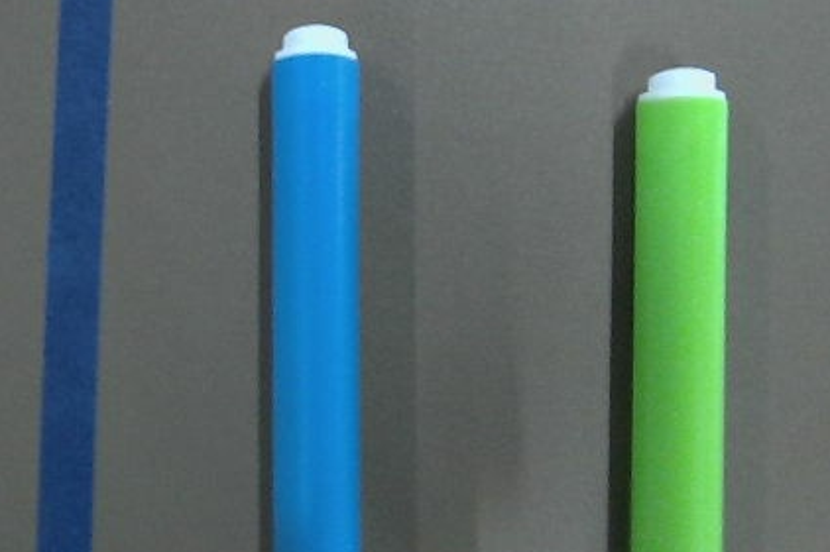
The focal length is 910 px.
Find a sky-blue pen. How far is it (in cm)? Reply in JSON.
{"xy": [317, 334], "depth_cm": 15.6}
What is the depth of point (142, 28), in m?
0.174
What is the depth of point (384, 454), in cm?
16.7
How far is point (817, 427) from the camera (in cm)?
16.9
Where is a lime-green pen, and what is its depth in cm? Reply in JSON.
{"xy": [681, 354], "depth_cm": 15.7}
